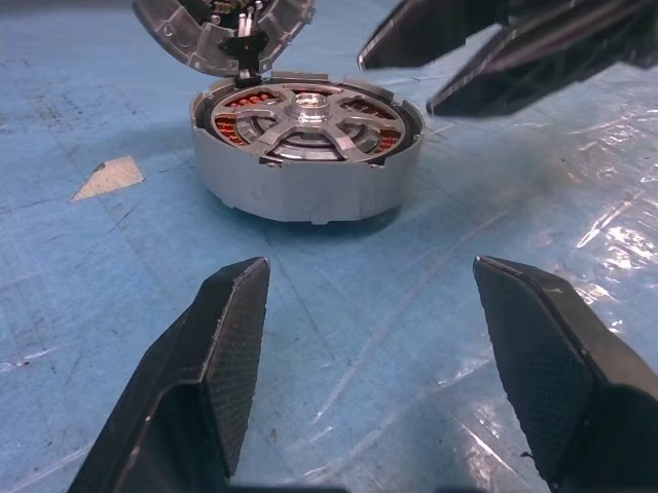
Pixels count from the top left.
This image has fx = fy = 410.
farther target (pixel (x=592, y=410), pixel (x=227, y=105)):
pixel (x=227, y=105)
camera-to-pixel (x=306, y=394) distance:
0.11 m
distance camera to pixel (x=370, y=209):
0.15 m
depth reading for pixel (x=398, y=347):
0.12 m
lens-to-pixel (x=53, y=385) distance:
0.10 m
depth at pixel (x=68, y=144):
0.20 m
